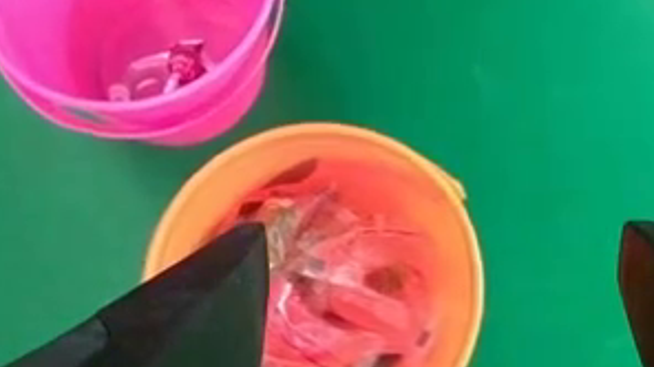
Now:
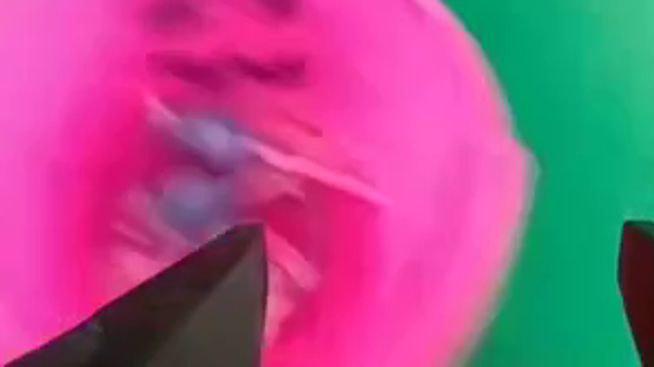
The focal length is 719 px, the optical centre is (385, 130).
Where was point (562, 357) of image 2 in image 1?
[386, 116]
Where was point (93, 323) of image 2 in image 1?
on the gripper
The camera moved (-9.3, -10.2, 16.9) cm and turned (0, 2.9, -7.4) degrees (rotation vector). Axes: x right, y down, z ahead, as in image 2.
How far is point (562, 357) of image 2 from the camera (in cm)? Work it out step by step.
Match in image 1: (386, 116)
Lens distortion: small
Corrected for the turn = (386, 116) rotated by (0, -2.9, 7.4) degrees = (351, 114)
Disparity in y = 114 - 357 = -243 px
Pixels from centre = 114 - 130 = -16 px
Depth = (focal length · move down - pixels from centre · move ahead) / disparity = (719 · (-10.2) - (-16) · 16.9) / (-243) = (-7333.8 - (-270.4)) / (-243) = -7063.4 / (-243) = 29.1 cm
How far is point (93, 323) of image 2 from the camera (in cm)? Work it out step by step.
Match in image 1: it moves with the camera, so can't triangulate
Estimated depth ≈ 7.3 cm
